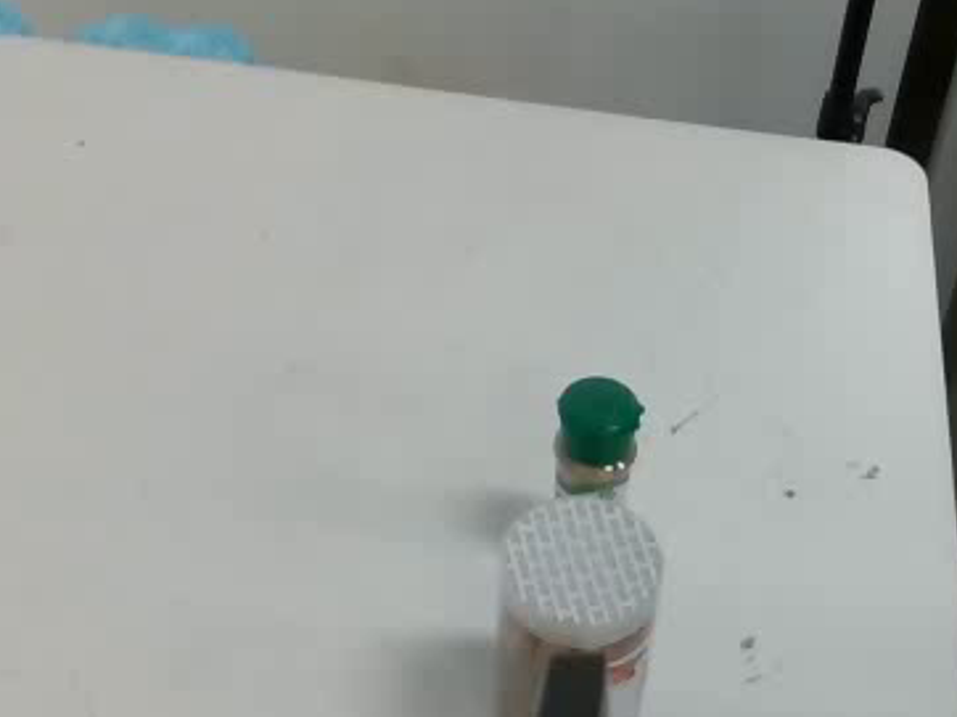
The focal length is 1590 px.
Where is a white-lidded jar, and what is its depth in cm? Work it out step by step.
Position in the image: (582, 559)
Opposite edges: (500, 627), (651, 633)
Apparent size = sqrt((651 - 500)^2 + (633 - 627)^2) = 151 px
Actual size: about 6.1 cm
Depth = focal length * actual size / apparent size = 1590 * 6.1 / 151 = 64.2 cm
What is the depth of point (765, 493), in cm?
81.4
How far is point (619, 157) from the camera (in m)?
0.97
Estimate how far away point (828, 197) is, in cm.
97.4
